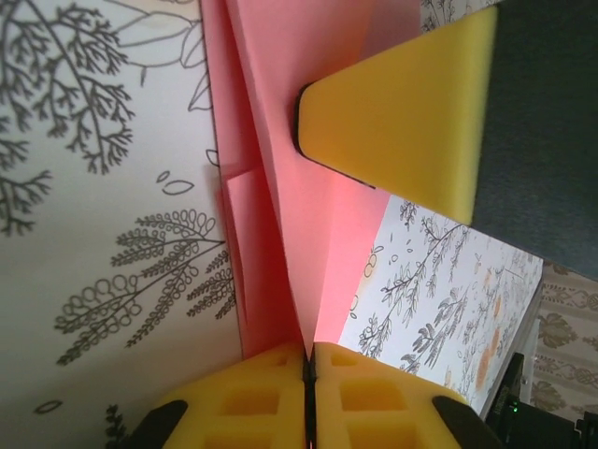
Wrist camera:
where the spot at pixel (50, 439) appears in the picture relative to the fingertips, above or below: Below.
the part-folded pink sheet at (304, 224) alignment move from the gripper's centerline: Left 0.001 m and up 0.033 m.
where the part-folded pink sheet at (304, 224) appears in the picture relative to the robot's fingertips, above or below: Above.
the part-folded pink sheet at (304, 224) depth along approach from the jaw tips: 0.012 m.
